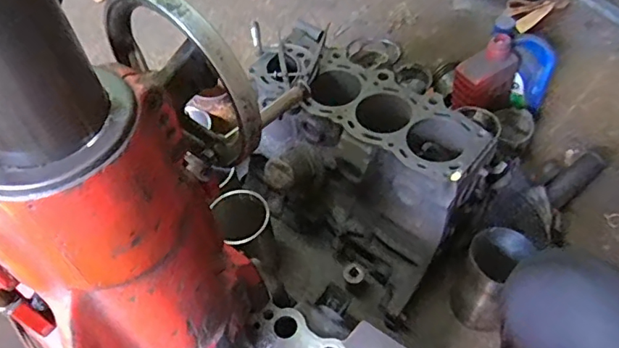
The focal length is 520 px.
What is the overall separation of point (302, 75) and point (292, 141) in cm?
13.3

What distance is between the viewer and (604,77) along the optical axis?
1.175 meters

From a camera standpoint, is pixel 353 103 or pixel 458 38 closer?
pixel 353 103

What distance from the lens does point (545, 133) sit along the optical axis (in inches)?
42.36

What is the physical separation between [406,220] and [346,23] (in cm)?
74.4

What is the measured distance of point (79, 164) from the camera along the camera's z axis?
0.245 meters

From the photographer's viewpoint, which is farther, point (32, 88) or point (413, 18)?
point (413, 18)

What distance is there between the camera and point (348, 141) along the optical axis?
0.781 meters

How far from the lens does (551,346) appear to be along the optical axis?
1.327ft

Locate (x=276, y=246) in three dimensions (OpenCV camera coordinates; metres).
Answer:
(-0.060, 0.133, 0.954)

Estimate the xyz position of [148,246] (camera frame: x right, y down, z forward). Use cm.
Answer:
(-9.2, 4.2, 30.0)

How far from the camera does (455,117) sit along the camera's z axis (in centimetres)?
77.6

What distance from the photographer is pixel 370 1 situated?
144.6 cm

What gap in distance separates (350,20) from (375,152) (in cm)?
73.1

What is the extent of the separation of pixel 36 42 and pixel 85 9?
5.003 ft

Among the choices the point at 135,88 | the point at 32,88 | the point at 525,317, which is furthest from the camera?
the point at 525,317

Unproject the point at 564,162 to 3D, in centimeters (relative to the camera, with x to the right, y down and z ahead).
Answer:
(50.9, -2.4, 104.4)

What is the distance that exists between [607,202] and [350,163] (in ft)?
1.690

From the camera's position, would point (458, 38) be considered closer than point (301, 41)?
No

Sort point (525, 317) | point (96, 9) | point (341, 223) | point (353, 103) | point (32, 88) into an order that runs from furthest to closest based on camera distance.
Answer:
point (96, 9)
point (341, 223)
point (353, 103)
point (525, 317)
point (32, 88)

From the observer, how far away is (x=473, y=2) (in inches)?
54.03

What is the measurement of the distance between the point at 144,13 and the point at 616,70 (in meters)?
1.249

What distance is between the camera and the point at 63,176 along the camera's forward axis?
9.50 inches
